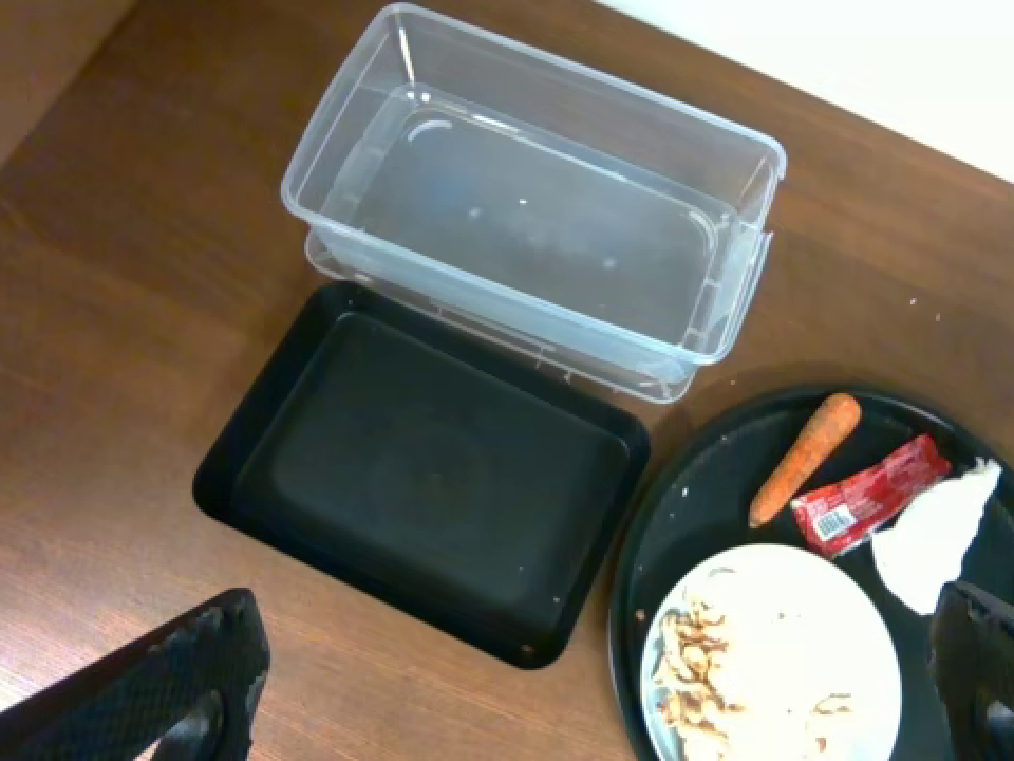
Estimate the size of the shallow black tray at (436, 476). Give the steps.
Physical size ≈ 28.0 cm
Edge pixels: (253, 384), (602, 555)
Size in the image = √((602 - 253)² + (555 - 384)²) = 389 px
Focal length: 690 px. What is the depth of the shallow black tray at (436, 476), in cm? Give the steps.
Distance from the camera = focal length × physical size / size in the image = 690 × 28.0 / 389 = 49.7 cm
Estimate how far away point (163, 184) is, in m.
0.55
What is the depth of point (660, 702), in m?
0.47
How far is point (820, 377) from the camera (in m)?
0.57
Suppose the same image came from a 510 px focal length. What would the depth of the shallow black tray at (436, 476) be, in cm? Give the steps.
Distance from the camera = focal length × physical size / size in the image = 510 × 28.0 / 389 = 36.7 cm
